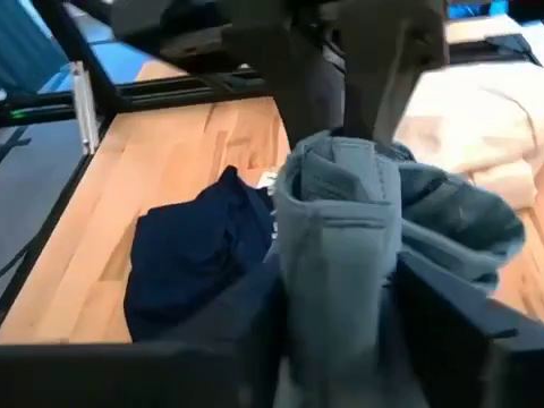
- What distance is there between the surface at column 143, row 77 and the surface at column 93, row 177? Spell it out.
- Twenty-six centimetres.
- Nearer to camera: the surface at column 282, row 200, or the surface at column 319, row 39?
- The surface at column 282, row 200.
- Looking at this photo, is the surface at column 296, row 31 or the surface at column 93, row 177 farther from where the picture was taken?
- The surface at column 93, row 177.
